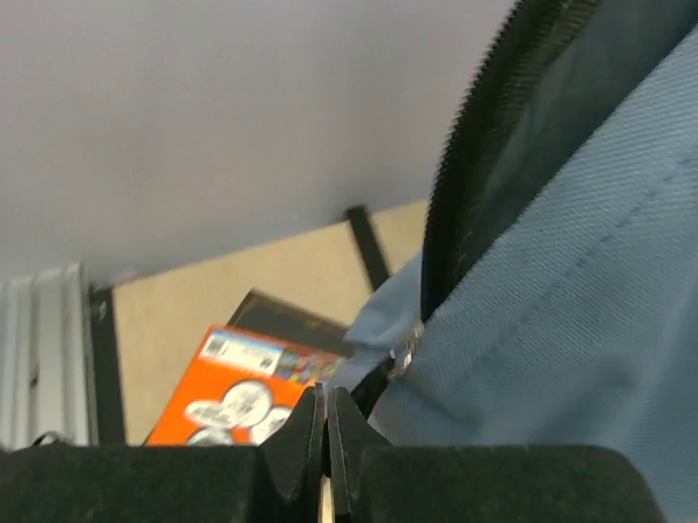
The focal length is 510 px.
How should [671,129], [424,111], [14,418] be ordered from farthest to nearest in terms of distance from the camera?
[424,111], [14,418], [671,129]

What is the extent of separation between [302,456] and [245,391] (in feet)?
1.113

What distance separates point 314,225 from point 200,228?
0.136m

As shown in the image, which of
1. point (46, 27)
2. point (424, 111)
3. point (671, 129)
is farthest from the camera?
point (424, 111)

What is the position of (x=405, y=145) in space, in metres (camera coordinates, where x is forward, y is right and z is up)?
(0.580, 0.064, 0.131)

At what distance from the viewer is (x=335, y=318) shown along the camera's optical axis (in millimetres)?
494

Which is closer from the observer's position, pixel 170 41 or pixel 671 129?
pixel 671 129

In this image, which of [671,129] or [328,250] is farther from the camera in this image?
[328,250]

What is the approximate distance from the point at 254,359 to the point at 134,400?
0.121m

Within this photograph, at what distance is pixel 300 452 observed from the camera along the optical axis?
3.40 inches

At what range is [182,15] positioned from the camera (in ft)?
1.292

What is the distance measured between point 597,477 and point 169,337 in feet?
1.623

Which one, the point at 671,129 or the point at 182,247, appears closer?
the point at 671,129

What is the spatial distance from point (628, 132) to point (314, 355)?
354mm

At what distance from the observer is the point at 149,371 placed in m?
0.462

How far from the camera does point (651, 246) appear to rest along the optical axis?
0.109 metres

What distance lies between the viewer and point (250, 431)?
38.4cm

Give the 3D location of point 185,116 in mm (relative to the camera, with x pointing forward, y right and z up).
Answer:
(456, -148, 131)

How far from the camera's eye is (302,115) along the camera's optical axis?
50.0cm

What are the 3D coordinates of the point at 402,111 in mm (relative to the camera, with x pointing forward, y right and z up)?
(541, 56, 158)

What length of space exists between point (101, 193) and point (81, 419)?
210mm

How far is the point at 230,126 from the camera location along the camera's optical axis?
0.480m

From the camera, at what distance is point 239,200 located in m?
0.550
